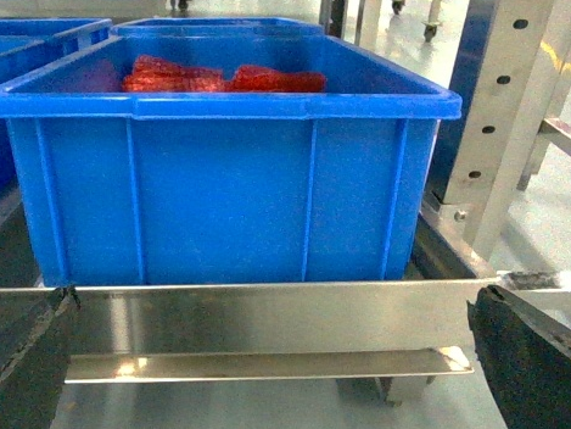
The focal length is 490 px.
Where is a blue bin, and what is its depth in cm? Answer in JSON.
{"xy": [150, 188], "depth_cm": 36.6}
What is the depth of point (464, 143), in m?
0.472
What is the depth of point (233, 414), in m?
0.693
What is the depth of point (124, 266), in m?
0.397
